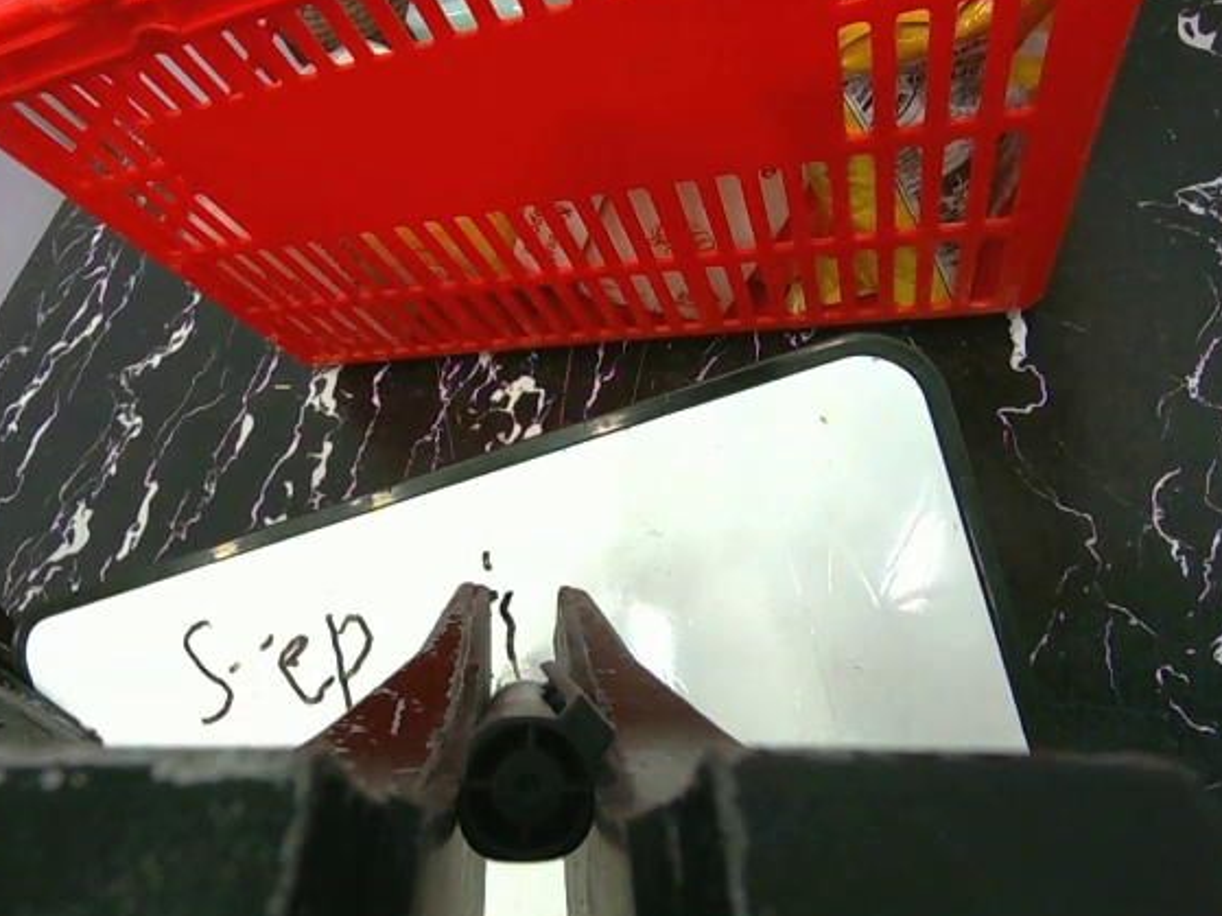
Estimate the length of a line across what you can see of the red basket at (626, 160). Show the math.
Real size ≈ 39.8 cm
Edges: (29, 166), (1081, 166)
Size in the image = 1081 - 29 = 1052 px
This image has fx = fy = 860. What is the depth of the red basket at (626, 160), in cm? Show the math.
Depth = focal length · real size / size in the image = 860 · 39.8 / 1052 = 32.5 cm
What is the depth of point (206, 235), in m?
0.387
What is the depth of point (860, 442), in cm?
20.9
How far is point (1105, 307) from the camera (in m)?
0.335
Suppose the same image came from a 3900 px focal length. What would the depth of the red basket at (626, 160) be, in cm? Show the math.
Depth = focal length · real size / size in the image = 3900 · 39.8 / 1052 = 147.5 cm
